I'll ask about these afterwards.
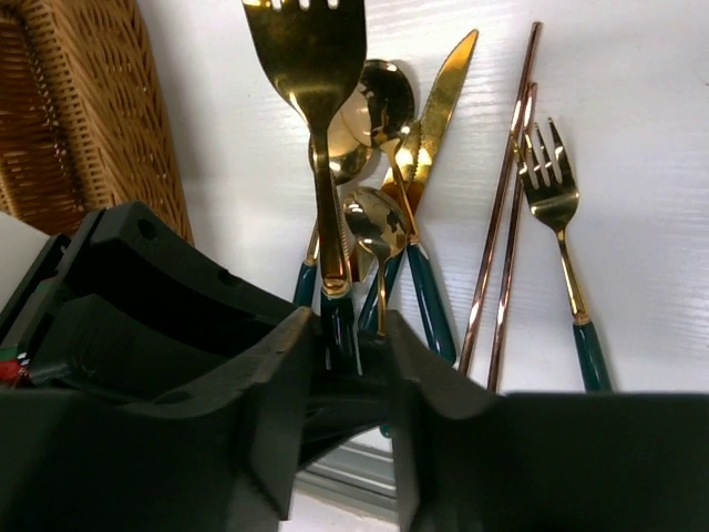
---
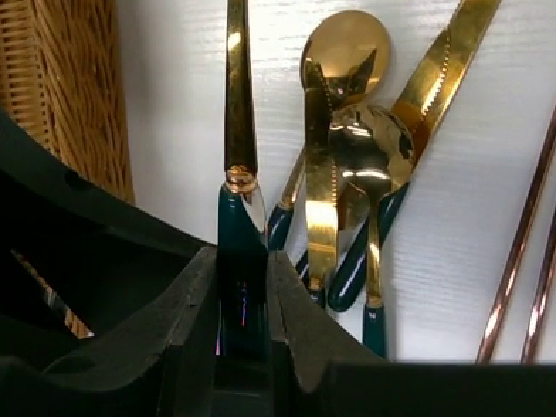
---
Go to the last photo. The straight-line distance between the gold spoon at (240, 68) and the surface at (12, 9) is eleven inches.
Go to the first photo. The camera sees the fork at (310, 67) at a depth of five inches.
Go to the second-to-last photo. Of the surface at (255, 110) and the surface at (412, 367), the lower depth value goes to the surface at (412, 367).
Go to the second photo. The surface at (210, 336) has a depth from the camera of five inches.
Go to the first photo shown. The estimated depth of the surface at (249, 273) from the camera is thirteen inches.
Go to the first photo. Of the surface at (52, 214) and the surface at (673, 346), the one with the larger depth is the surface at (52, 214).
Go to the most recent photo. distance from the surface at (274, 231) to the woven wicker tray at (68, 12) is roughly six inches
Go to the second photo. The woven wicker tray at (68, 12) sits eleven inches from the camera.
